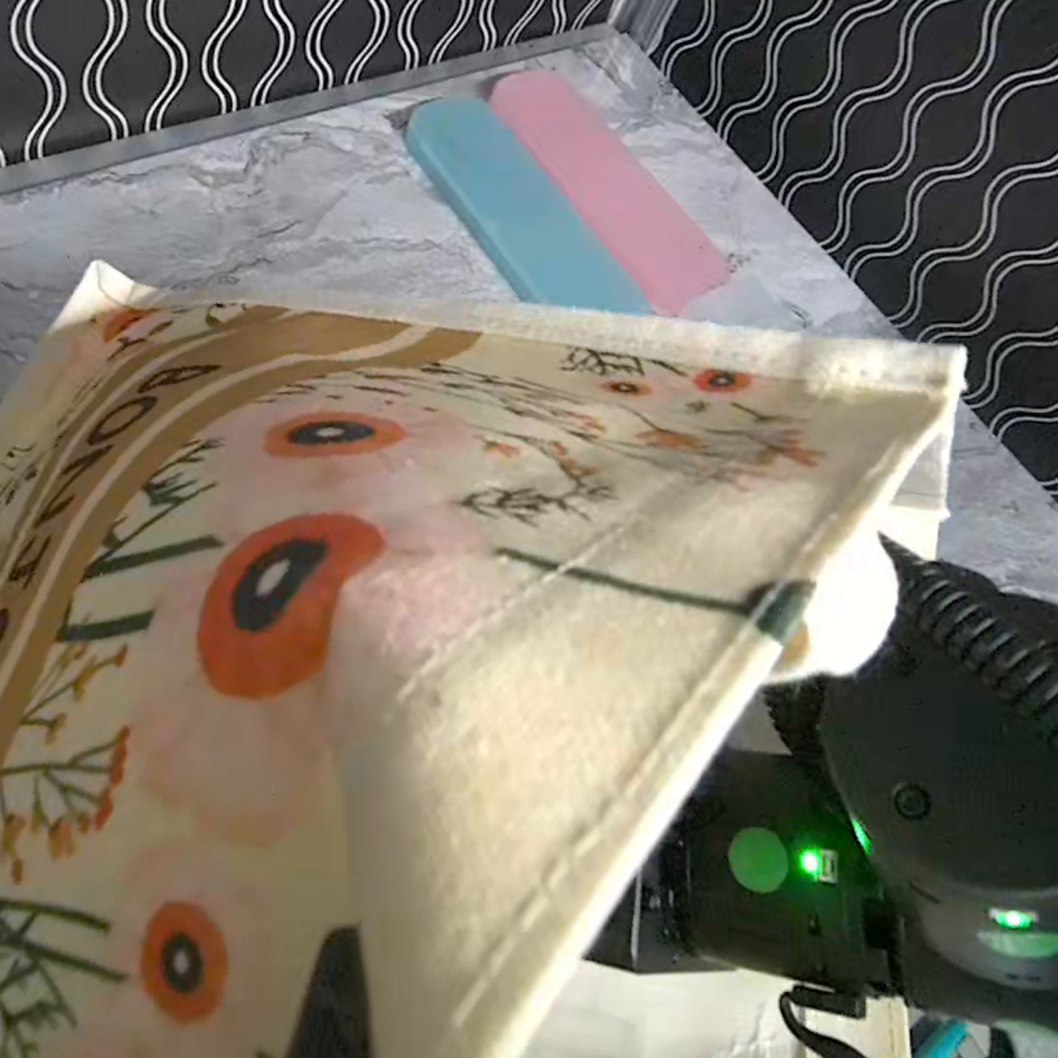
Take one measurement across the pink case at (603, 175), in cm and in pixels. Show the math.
Real span ≈ 21.3 cm
Edges: (520, 73), (699, 294)
Span in the image = √((699 - 520)² + (294 - 73)²) = 284 px
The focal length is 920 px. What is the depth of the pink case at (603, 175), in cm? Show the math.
Distance from the camera = focal length × real span / span in the image = 920 × 21.3 / 284 = 69.0 cm
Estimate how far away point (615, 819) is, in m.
0.090
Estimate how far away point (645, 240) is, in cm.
65.0
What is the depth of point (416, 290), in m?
0.585
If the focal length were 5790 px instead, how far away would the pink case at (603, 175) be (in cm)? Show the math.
Distance from the camera = focal length × real span / span in the image = 5790 × 21.3 / 284 = 434.2 cm
